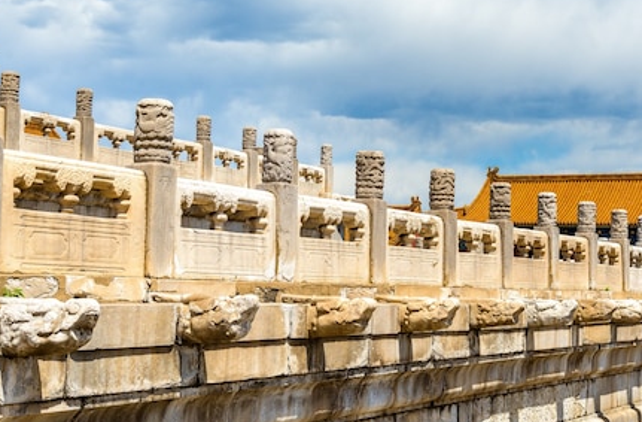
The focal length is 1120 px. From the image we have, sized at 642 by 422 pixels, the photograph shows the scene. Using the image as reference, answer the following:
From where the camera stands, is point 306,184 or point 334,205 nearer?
point 334,205

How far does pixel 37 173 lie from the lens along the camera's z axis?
8178 millimetres

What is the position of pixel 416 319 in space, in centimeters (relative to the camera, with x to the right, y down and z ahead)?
(84, 96, 986)

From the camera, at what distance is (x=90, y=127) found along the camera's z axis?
16994 mm

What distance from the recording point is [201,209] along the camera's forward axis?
985 centimetres

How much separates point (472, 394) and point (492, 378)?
36cm

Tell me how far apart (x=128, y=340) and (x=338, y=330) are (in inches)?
87.0

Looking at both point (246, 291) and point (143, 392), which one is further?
point (246, 291)

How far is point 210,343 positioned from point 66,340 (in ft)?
5.14

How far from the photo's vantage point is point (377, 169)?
12.2m

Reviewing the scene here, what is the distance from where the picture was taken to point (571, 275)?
58.3 feet

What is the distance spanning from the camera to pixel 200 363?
24.7 ft

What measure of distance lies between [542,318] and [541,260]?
4.15 m

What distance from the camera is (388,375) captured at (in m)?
9.86

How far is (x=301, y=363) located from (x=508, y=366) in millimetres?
4648

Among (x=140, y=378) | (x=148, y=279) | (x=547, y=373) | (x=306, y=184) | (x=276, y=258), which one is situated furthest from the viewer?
(x=306, y=184)

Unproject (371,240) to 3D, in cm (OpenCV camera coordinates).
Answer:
(55, 33, 1222)

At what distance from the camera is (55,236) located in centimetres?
834

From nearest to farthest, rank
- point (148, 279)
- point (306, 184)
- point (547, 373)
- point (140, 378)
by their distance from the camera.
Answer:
point (140, 378) < point (148, 279) < point (547, 373) < point (306, 184)

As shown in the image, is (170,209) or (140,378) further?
(170,209)

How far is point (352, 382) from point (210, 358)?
2.18 metres

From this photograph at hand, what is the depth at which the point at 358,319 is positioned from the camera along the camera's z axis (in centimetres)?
872

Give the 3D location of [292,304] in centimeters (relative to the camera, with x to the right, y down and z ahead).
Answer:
(-21, 71, 849)
